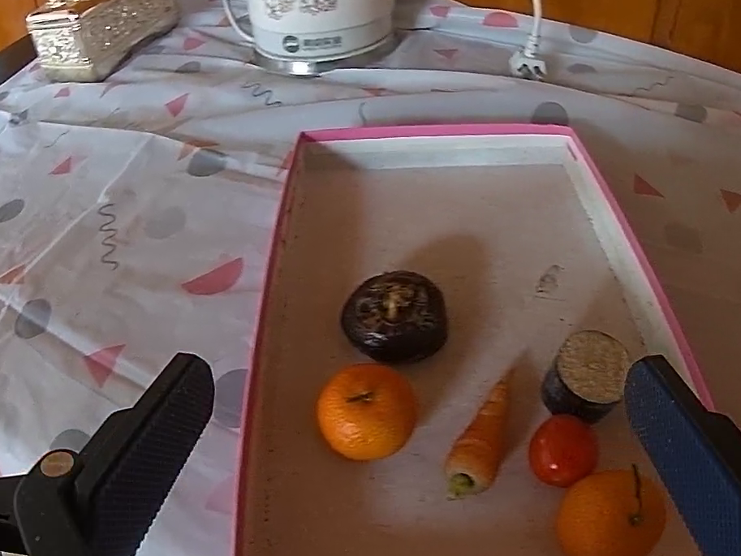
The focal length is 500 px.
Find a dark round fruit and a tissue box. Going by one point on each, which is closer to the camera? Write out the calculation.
Dark round fruit: at (392, 317), depth: about 21.3 cm
Tissue box: at (99, 17), depth: about 44.1 cm
Comparison: 21.3 < 44.1
Closer: dark round fruit
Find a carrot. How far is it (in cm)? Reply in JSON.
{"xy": [473, 460], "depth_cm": 16.7}
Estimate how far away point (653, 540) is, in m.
0.13
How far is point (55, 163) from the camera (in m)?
0.35
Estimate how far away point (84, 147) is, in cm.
36.2
